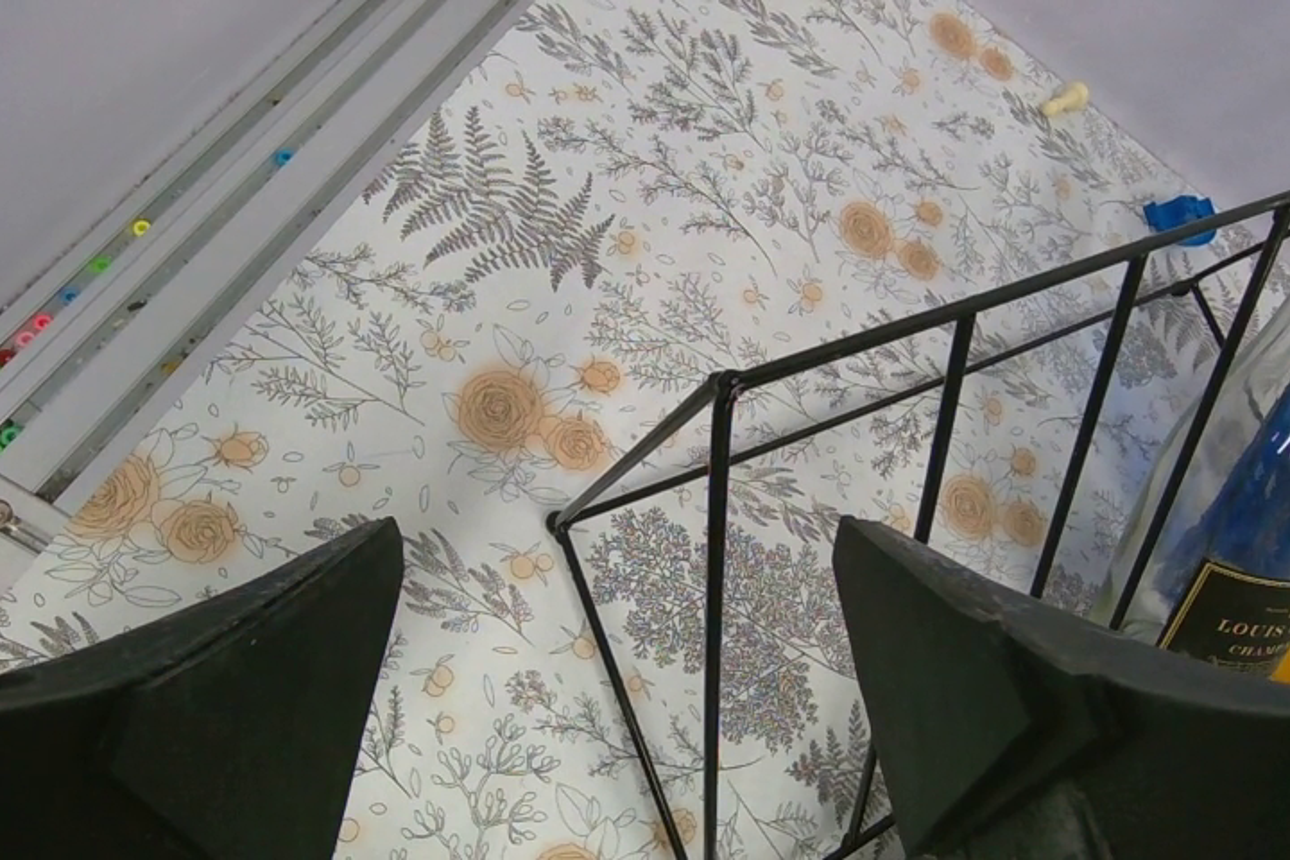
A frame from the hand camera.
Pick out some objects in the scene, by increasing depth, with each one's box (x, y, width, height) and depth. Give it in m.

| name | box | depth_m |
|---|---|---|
| blue plastic object | [1143, 195, 74, 52] | 0.572 |
| pale yellow plastic piece | [1039, 81, 52, 35] | 0.577 |

